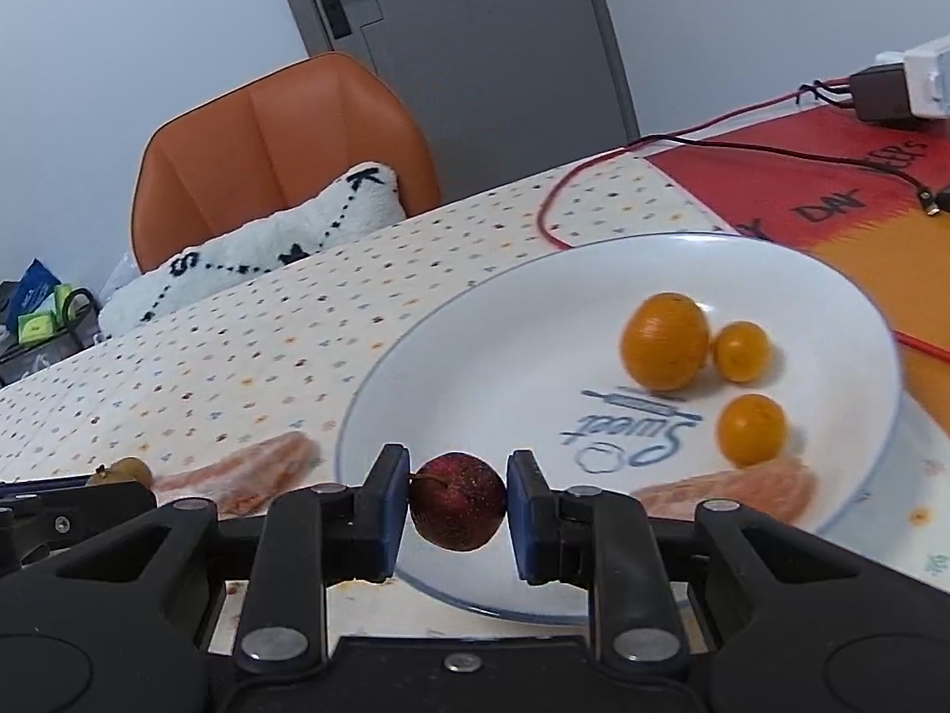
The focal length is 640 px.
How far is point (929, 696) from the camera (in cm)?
3.9
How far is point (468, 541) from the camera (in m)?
0.118
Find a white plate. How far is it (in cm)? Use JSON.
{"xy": [512, 364], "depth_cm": 28.8}
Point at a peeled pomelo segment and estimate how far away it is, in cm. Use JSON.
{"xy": [777, 487], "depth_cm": 16.3}
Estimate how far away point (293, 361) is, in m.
0.388
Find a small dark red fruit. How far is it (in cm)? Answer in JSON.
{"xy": [455, 495], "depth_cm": 11.8}
